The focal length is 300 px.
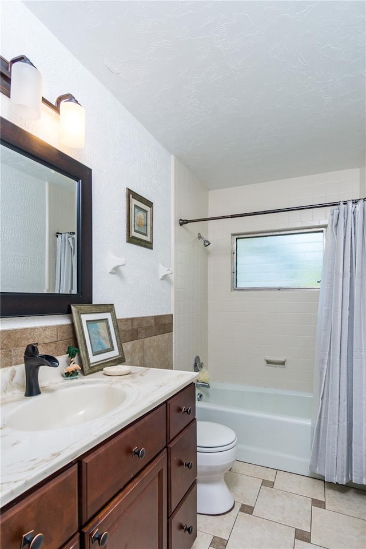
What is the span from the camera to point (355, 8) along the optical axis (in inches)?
48.4

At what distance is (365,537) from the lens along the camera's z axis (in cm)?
160

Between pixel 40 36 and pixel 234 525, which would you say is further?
pixel 234 525

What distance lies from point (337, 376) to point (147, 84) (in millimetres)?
2148

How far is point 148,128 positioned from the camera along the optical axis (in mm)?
2102

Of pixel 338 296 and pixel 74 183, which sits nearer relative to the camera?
pixel 74 183

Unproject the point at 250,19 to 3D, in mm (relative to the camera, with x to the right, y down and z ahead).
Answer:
(284, -1072, 1279)

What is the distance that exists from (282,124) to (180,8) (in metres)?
1.07

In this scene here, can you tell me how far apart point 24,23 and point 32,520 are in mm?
1650

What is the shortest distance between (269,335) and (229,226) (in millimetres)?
1209

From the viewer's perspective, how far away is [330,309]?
7.03 ft

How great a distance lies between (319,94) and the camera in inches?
68.5

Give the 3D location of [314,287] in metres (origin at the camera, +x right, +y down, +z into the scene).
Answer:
(1.27, 0.13, 2.96)

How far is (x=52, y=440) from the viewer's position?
750 mm

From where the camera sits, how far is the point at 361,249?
6.75ft

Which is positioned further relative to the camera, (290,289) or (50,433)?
(290,289)

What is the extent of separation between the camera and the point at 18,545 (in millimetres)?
583

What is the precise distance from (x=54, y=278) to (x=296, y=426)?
197 cm

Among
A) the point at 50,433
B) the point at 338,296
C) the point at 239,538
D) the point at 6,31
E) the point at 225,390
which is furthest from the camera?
the point at 225,390

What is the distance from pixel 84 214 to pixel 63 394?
831 millimetres

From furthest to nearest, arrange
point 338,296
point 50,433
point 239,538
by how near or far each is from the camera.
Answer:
point 338,296 > point 239,538 > point 50,433

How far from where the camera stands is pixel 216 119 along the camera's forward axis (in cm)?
199

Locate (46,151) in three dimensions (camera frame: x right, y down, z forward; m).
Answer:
(-0.57, -0.52, 1.28)
